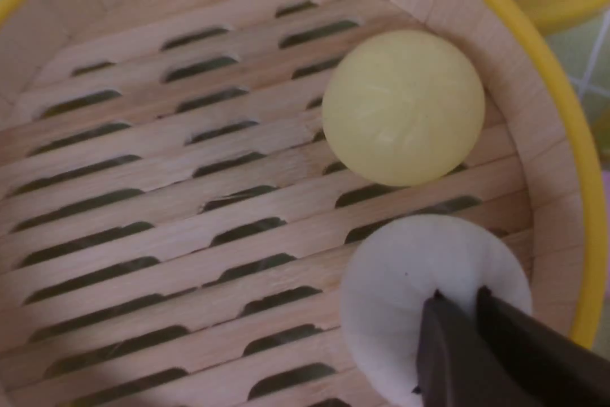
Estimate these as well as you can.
1. The off-white bun located at <412, 272> or the pale yellow bun located at <404, 107>: which one is nearer the camera?
off-white bun
2. Planning a pinch grasp on the pale yellow bun located at <404, 107>: how wide is it, in cm?
5.5
3. Measure the straight-line distance from the pale yellow bun located at <404, 107> to the off-white bun located at <412, 272>. (in cm)
7.0
